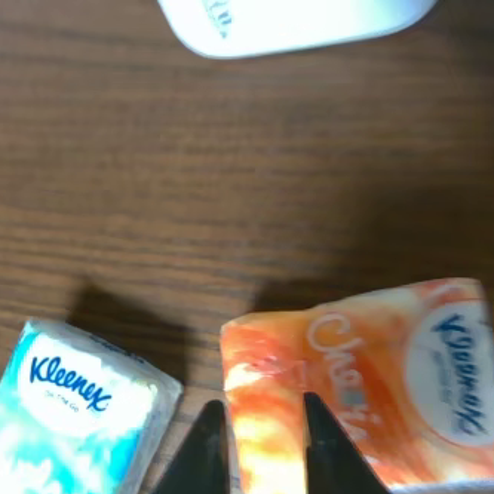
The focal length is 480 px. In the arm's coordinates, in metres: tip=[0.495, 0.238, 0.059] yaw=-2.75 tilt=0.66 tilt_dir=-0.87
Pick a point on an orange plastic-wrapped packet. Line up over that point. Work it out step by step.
Orange plastic-wrapped packet: pixel (389, 349)
Where the gripper would land: (275, 423)
Offset right in the picture ~ 0.028 m
Offset up in the picture ~ 0.019 m
Picture right, in the arm's axes = (cos(yaw), sin(yaw)) = (cos(-2.75), sin(-2.75)) = (-0.924, -0.382)
Picture up, in the arm's axes = (-sin(yaw), cos(yaw)) = (0.382, -0.924)
Move = offset right * picture right + offset up * picture up = 0.028 * (-0.924, -0.382) + 0.019 * (0.382, -0.924) = (-0.019, -0.028) m
Target = tip + move = (0.495, 0.238) + (-0.019, -0.028) = (0.476, 0.210) m
Length of the move = sqrt((-0.019)**2 + (-0.028)**2) = 0.034 m
Already lined up (within 0.02 m)? 0.034 >= 0.02, so no
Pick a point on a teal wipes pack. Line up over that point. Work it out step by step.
Teal wipes pack: pixel (82, 408)
Where the gripper would land: (275, 423)
Offset right in the picture ~ -0.060 m
Offset up in the picture ~ 0.001 m
Picture right, in the arm's axes = (cos(yaw), sin(yaw)) = (cos(-2.75), sin(-2.75)) = (-0.924, -0.382)
Picture up, in the arm's axes = (-sin(yaw), cos(yaw)) = (0.382, -0.924)
Move = offset right * picture right + offset up * picture up = -0.060 * (-0.924, -0.382) + 0.001 * (0.382, -0.924) = (0.056, 0.022) m
Target = tip + move = (0.495, 0.238) + (0.056, 0.022) = (0.551, 0.260) m
Length of the move = sqrt(0.056**2 + 0.022**2) = 0.060 m
Already lined up (within 0.02 m)? 0.060 >= 0.02, so no
